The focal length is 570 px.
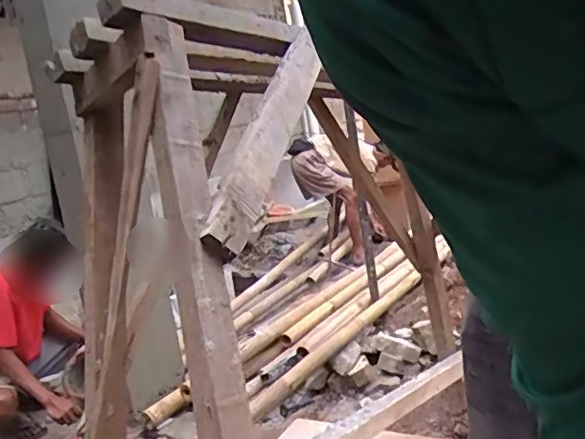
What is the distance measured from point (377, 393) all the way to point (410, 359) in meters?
0.204

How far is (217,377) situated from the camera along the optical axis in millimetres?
797

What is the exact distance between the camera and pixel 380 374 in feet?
7.818

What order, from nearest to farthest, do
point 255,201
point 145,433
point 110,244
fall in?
point 255,201 < point 110,244 < point 145,433

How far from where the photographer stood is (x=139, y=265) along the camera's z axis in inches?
45.87

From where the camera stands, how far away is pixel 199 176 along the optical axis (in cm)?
86.9

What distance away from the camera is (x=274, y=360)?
2.625 m

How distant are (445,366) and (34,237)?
170.1cm

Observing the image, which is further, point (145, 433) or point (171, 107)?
point (145, 433)

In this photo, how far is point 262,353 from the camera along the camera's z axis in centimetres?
265.7

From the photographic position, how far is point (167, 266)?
126.9cm

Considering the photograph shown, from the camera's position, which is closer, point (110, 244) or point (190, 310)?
point (190, 310)

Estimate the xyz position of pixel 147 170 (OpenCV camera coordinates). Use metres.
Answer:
(-0.234, -0.079, 0.920)

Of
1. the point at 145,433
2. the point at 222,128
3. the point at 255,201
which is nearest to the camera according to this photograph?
the point at 255,201

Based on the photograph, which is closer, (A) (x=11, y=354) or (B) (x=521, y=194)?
(B) (x=521, y=194)

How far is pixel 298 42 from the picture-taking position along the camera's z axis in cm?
112.2

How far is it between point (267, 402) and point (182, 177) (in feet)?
4.698

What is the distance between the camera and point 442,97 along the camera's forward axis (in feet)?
0.770

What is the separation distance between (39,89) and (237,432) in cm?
145.3

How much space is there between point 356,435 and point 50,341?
6.352 feet

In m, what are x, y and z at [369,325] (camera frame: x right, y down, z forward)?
(0.360, 0.495, 2.654)

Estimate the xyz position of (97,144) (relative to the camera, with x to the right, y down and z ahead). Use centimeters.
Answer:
(-36.2, -13.9, 106.0)

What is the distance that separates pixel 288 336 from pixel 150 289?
1.626m
